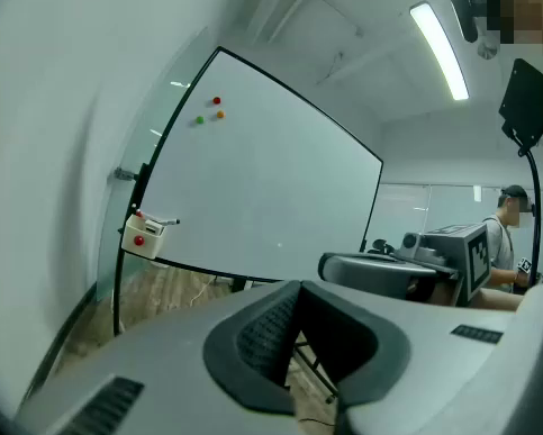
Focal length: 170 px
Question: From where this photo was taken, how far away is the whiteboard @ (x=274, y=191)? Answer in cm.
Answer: 72.3 cm

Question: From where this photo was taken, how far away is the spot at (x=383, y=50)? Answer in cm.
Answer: 123.8 cm

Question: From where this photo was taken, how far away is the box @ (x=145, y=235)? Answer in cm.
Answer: 48.1 cm

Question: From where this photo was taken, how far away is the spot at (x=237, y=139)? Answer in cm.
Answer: 62.7 cm

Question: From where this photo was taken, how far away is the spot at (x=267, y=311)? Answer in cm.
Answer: 8.0 cm

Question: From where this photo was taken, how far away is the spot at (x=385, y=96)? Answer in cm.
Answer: 216.3 cm

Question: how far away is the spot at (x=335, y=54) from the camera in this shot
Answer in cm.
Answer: 181.6 cm

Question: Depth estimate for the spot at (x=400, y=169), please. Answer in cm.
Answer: 264.0 cm

